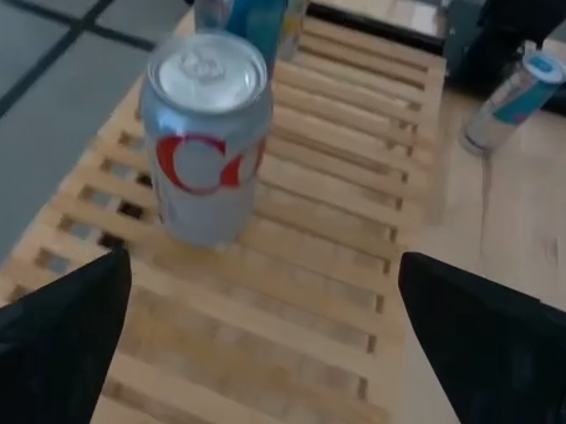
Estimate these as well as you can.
Prompt: How far forward, along the gripper's axis, is the can from the tips of the jaws? Report lengths in mm.
Response: ~79 mm

Prompt: What side-to-side motion aligns the claw with the can? Report lengths in mm.
Response: 24 mm to the left

